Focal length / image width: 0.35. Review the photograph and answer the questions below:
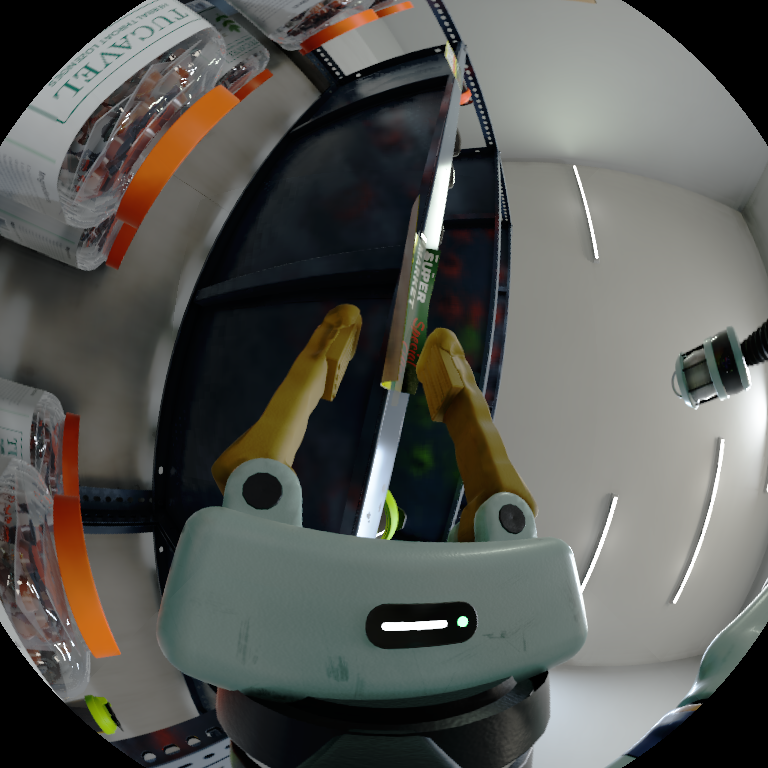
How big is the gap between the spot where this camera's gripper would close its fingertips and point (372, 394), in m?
0.040

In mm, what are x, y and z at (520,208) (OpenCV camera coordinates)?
(1167, -1501, 1787)

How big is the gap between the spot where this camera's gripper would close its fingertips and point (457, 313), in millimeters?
518

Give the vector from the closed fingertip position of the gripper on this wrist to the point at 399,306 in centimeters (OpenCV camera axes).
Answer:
(0.4, -1.5, -1.3)

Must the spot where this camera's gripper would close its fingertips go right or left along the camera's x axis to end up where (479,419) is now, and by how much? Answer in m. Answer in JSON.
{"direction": "right", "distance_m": 0.032}

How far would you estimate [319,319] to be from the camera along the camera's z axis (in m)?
0.234

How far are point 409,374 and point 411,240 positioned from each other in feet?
0.268

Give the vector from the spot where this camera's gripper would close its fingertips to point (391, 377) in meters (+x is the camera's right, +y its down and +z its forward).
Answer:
(0.000, 0.018, -0.019)

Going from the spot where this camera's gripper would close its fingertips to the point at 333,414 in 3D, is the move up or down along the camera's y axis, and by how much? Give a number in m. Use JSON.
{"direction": "down", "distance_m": 0.044}

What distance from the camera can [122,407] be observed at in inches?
12.43

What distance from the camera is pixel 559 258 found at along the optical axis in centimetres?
158.6

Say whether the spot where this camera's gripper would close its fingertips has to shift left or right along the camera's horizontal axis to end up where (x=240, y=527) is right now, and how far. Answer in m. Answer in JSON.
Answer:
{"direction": "left", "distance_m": 0.027}

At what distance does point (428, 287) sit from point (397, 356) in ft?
0.291

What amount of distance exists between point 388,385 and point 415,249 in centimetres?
9.0

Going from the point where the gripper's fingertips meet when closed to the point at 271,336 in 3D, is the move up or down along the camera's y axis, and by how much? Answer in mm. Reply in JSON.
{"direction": "up", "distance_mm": 29}

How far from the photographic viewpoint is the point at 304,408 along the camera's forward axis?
80 millimetres

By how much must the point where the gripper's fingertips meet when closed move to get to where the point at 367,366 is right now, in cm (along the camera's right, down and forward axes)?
(-1.5, 0.8, 6.7)

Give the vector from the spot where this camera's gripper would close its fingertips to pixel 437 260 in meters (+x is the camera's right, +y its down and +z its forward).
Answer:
(0.035, -0.067, 0.042)

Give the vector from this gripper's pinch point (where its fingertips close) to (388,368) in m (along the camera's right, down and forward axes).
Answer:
(-0.001, 0.014, -0.013)

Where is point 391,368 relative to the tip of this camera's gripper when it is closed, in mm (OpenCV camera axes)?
(0, 14, -17)
